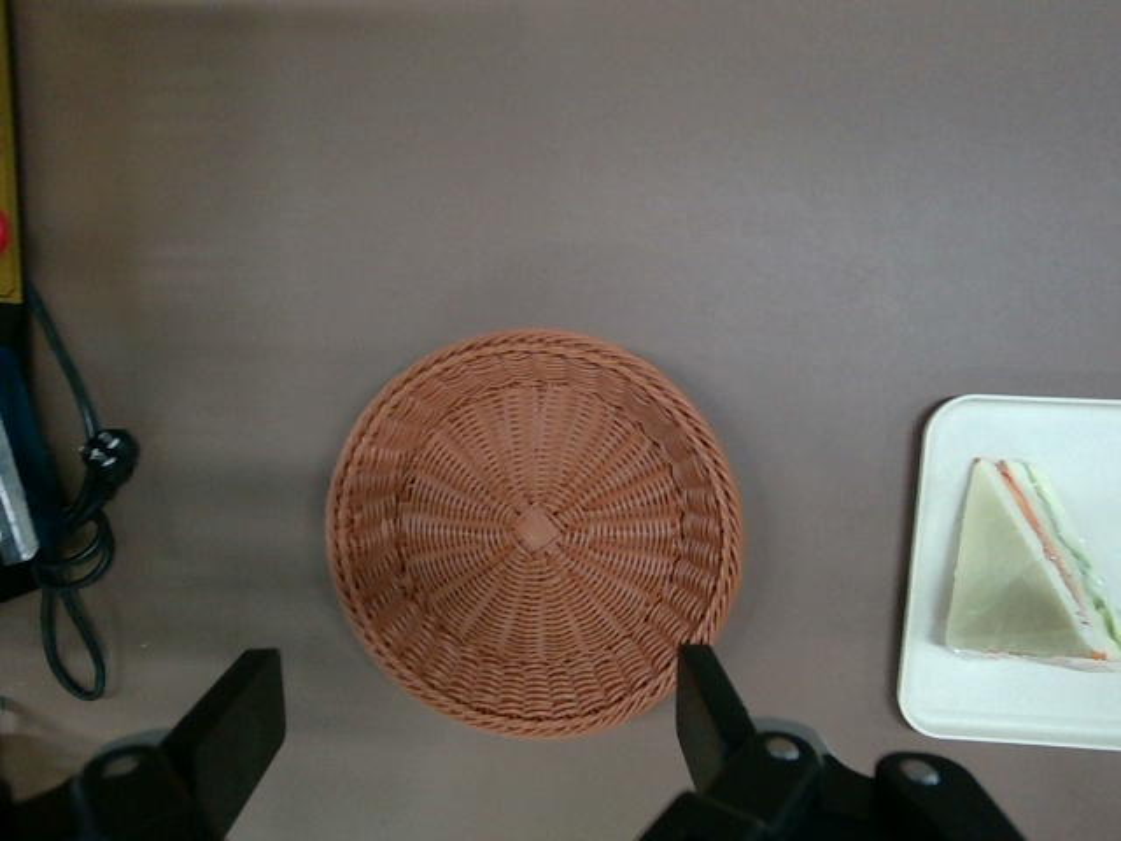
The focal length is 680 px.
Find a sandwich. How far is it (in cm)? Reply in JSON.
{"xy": [1029, 596], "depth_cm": 45.3}
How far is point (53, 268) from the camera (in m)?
0.53
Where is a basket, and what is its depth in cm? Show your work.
Location: (535, 530)
Edges: (391, 675), (677, 389)
Apparent size = √((677 - 391)² + (675 - 389)²) = 404 px
True size ≈ 29.0 cm
Depth = focal length × true size / apparent size = 680 × 29.0 / 404 = 48.8 cm
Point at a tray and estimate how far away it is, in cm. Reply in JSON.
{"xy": [983, 699], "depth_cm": 52.3}
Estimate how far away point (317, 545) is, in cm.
54.4
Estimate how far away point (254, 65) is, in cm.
50.6
